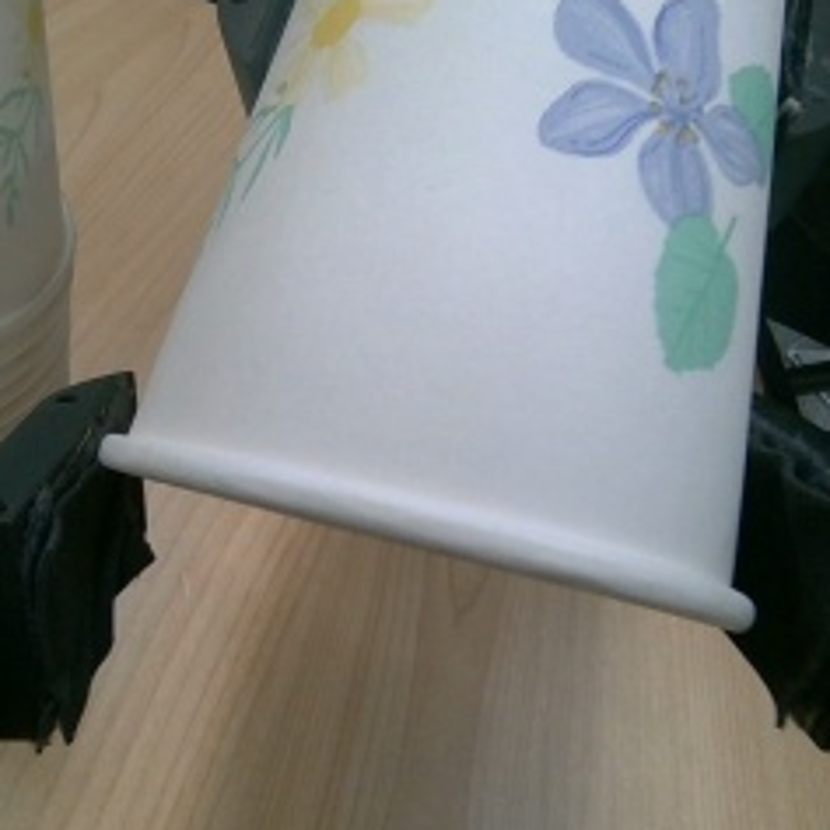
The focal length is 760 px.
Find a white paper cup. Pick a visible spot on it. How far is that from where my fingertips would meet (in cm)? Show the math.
Where the fingertips would meet: at (389, 427), depth: about 11.2 cm
White paper cup: at (453, 372), depth: about 6.3 cm
Ahead = object depth - fingertip depth = 6.3 - 11.2 = -4.9 cm
Right of the fingertips: about 0.1 cm
Down from the fingertips: about -0.5 cm
Total distance = sqrt(ahead^2 + right^2 + down^2) = sqrt((-4.9)^2 + 0.1^2 + (-0.5)^2) = 4.9 cm
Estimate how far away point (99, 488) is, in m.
0.083
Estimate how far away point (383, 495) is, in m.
0.061
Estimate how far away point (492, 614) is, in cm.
23.4
